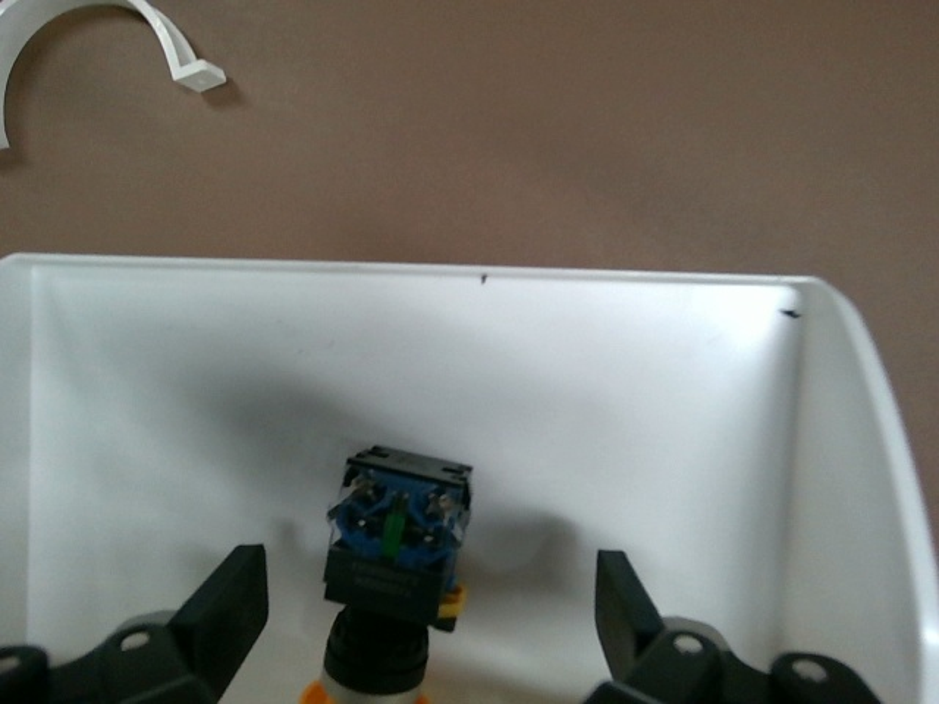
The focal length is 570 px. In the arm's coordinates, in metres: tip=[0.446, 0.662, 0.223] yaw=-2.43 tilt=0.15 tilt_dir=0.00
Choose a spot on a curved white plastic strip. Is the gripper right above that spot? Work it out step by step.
Curved white plastic strip: at (191, 69)
Spot straight below the gripper: (435, 560)
Gap right in the picture ≈ -0.200 m
Gap up in the picture ≈ 0.250 m
Picture right, in the arm's axes = (cos(yaw), sin(yaw)) = (cos(-2.43), sin(-2.43)) = (-0.757, -0.653)
Picture up, in the arm's axes = (-sin(yaw), cos(yaw)) = (0.653, -0.757)
Move = gap right × picture right + gap up × picture up = -0.200 × (-0.757, -0.653) + 0.250 × (0.653, -0.757) = (0.315, -0.059) m
Goal = tip + move = (0.446, 0.662) + (0.315, -0.059) = (0.761, 0.603) m
Distance to move = √(0.315² + (-0.059)²) = 0.320 m
Lined up (within 0.02 m)? 0.320 ≥ 0.02, so no
